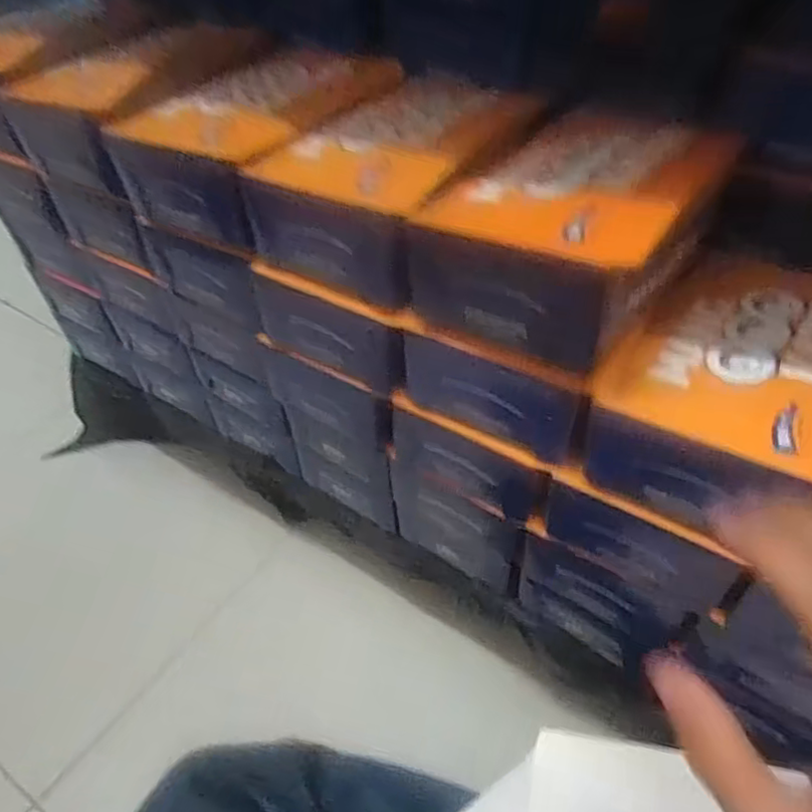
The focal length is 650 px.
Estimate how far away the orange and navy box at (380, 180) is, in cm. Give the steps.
Opposite edges: (257, 253), (540, 102)
True size ≈ 20.1 cm
Size in the image = √((540 − 257)² + (253 − 102)²) = 321 px
Depth = focal length × true size / size in the image = 650 × 20.1 / 321 = 40.7 cm
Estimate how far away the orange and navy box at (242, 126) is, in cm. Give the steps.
Opposite edges: (128, 198), (403, 72)
True size ≈ 21.2 cm
Size in the image = √((403 − 128)² + (198 − 72)²) = 302 px
Depth = focal length × true size / size in the image = 650 × 21.2 / 302 = 45.6 cm
